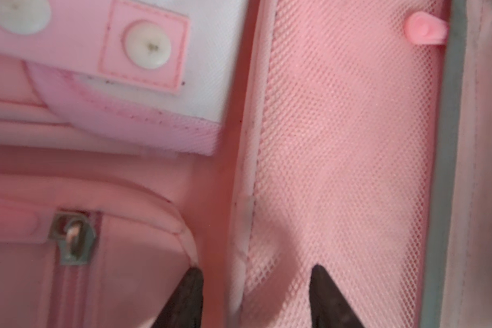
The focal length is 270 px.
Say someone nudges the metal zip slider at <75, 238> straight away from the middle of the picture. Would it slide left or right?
left
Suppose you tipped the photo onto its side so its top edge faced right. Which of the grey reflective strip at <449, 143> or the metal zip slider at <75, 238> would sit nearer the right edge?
the grey reflective strip
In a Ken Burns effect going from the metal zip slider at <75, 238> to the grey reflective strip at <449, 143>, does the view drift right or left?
right
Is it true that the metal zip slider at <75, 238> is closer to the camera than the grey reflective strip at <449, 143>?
yes
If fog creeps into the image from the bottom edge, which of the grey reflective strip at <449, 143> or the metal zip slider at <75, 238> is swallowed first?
the metal zip slider
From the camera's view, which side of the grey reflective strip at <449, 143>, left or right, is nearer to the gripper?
left
